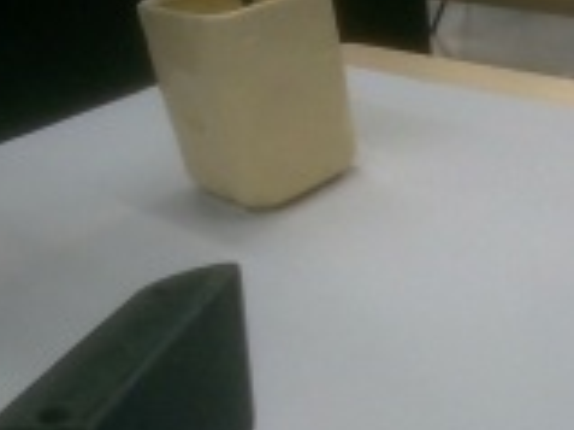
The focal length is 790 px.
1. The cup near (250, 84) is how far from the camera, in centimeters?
40.6 cm
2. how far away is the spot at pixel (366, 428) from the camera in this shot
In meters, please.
0.280 m
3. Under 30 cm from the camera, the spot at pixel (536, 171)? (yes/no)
no
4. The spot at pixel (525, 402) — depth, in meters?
0.273 m
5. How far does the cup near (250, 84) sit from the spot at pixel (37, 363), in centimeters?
16.0 cm
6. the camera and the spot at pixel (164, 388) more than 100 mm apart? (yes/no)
no
